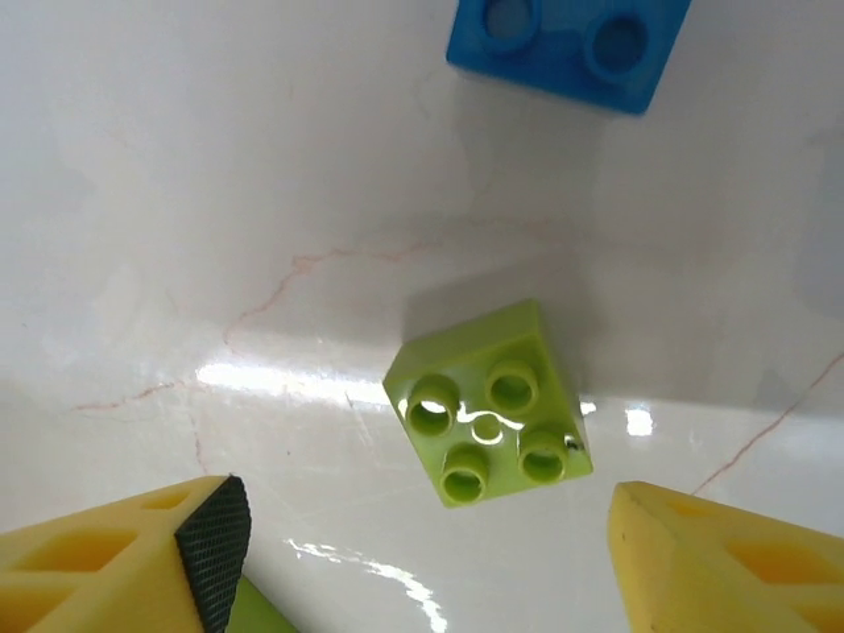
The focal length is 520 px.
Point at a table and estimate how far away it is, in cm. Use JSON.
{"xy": [157, 198], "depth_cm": 11.6}
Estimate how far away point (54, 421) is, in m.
0.147
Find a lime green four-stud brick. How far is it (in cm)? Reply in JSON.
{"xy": [488, 402], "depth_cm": 9.6}
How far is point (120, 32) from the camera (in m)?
0.105
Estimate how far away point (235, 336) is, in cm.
12.5
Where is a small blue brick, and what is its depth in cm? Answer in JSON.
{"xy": [570, 46], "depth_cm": 7.5}
